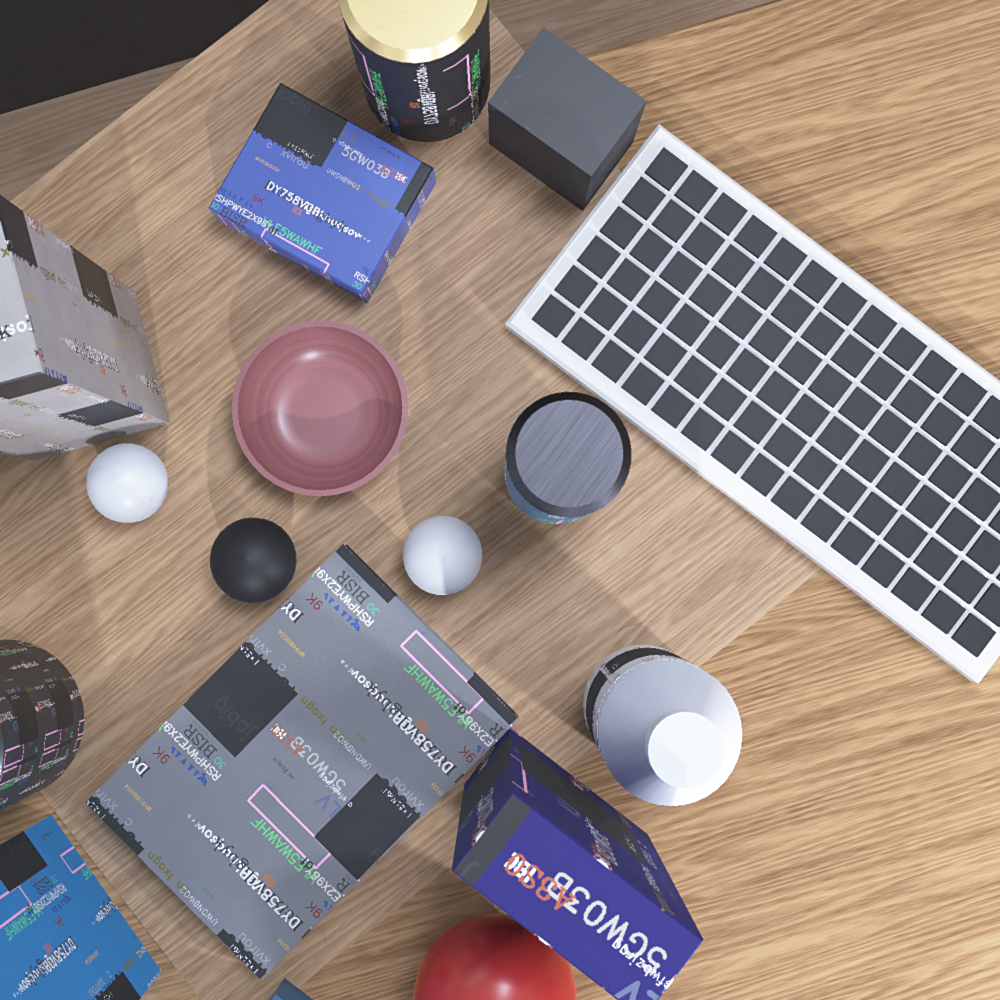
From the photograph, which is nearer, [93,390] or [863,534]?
[93,390]

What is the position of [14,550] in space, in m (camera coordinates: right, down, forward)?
(-0.251, 0.026, 0.691)

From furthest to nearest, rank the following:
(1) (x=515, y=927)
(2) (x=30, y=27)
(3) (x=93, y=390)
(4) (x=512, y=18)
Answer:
(4) (x=512, y=18)
(2) (x=30, y=27)
(1) (x=515, y=927)
(3) (x=93, y=390)

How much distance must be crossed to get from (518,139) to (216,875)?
394 millimetres

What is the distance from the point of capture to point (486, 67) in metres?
0.65

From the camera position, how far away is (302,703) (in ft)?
2.20

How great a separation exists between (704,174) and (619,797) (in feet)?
1.06

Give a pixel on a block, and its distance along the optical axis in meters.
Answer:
(563,118), 0.634 meters

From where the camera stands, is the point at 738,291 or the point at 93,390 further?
the point at 738,291

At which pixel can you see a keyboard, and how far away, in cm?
[787,390], 67.7 cm

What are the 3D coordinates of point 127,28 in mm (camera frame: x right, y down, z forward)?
(-340, -430, 1222)

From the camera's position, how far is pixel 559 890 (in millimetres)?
497

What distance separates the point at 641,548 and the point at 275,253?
0.801 ft

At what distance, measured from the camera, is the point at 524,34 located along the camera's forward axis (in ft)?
4.34

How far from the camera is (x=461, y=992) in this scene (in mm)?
615

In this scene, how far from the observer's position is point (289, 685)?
0.67 metres

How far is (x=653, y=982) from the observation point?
1.626ft

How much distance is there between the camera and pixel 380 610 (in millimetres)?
671

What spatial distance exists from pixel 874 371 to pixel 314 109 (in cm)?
31.2
